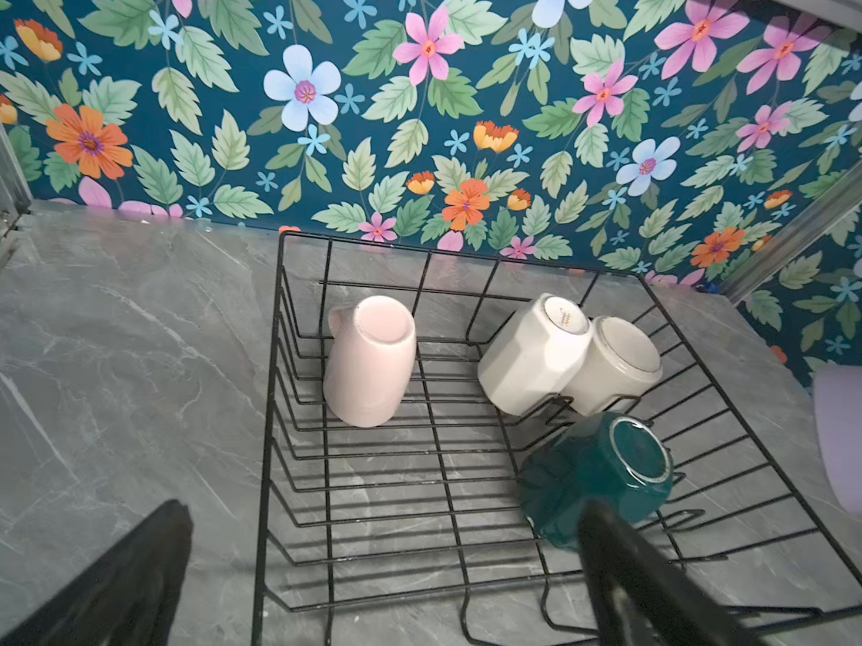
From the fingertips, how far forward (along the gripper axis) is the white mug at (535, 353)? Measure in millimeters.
Close to 247 mm.
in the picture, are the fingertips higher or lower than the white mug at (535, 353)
The fingertips are lower in the picture.
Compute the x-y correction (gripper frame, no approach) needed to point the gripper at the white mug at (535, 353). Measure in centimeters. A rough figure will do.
The gripper should go 14 cm right and 13 cm down.
